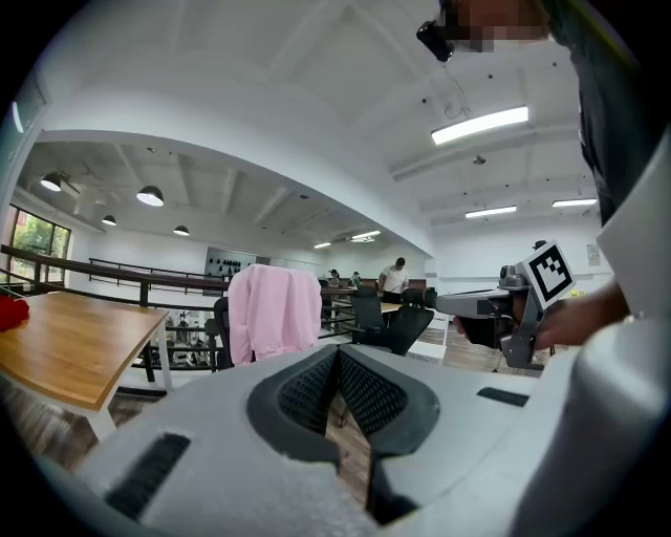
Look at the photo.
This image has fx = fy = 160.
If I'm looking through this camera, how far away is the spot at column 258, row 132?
1.41 m

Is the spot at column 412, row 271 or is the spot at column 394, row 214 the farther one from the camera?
the spot at column 412, row 271

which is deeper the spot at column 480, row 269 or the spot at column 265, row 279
the spot at column 480, row 269

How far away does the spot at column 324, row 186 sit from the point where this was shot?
2.03 m

